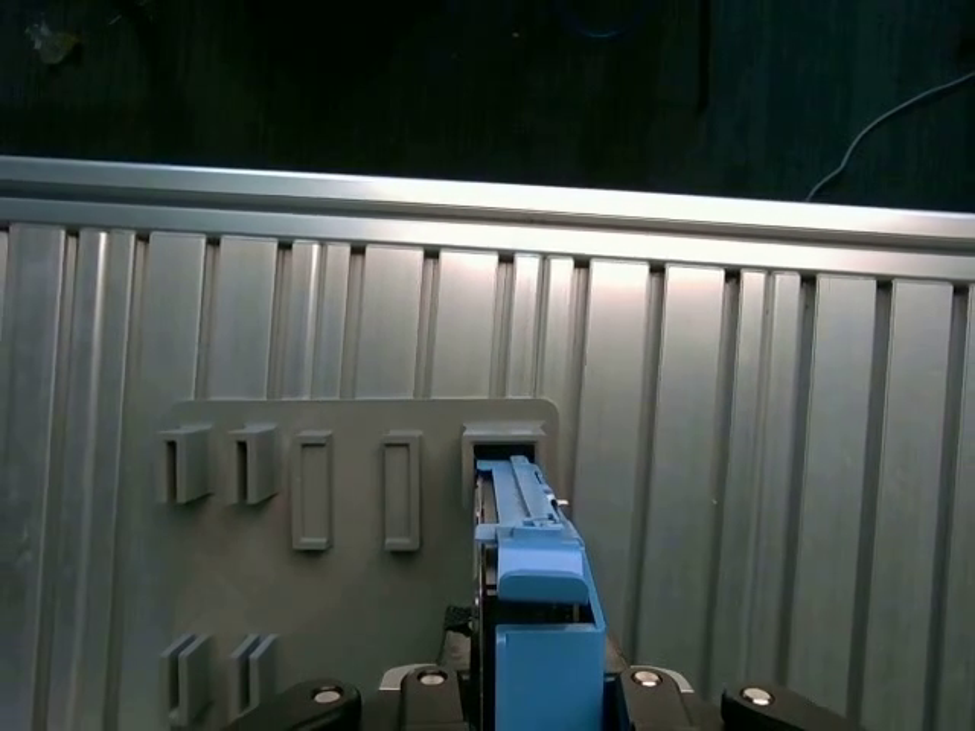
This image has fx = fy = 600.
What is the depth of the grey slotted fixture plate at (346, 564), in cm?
31.6
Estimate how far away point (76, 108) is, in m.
1.17
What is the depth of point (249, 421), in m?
0.31
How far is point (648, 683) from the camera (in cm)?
10.8
